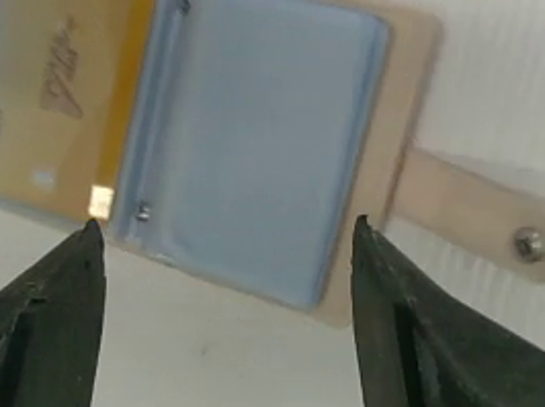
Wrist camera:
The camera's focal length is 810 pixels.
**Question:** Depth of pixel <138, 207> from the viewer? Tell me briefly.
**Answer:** Approximately 28 cm.

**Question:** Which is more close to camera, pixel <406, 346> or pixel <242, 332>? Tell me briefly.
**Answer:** Pixel <406, 346>, by the look of it.

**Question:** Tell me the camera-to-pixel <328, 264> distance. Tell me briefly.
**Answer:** About 26 cm from the camera.

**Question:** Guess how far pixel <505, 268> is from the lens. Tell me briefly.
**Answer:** Estimated at 25 cm.

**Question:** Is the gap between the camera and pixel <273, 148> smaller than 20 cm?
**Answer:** No.

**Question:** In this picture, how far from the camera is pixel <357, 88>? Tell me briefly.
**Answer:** Close to 25 cm.

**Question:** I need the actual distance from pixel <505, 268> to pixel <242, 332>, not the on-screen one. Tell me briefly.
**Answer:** It's about 9 cm.

